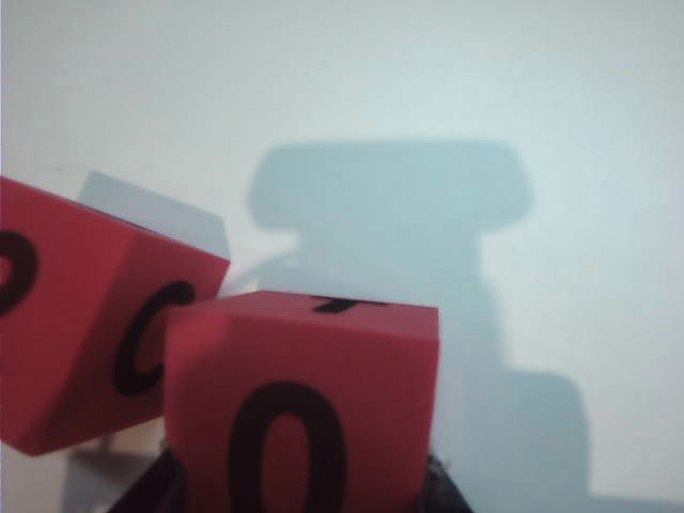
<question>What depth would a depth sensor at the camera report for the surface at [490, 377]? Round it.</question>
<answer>Roughly 5 inches.</answer>
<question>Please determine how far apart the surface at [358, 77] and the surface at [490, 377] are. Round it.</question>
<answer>Roughly 4 inches.</answer>
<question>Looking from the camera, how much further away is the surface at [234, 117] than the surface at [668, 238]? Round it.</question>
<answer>Roughly 1 inch.</answer>
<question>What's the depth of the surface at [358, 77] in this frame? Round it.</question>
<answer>Roughly 6 inches.</answer>
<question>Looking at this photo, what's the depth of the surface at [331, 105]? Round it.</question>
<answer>Roughly 6 inches.</answer>
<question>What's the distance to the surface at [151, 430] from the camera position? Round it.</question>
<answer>Roughly 6 inches.</answer>
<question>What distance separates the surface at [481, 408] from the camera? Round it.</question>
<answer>Roughly 5 inches.</answer>
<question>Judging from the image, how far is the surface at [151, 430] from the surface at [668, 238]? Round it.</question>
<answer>Roughly 6 inches.</answer>
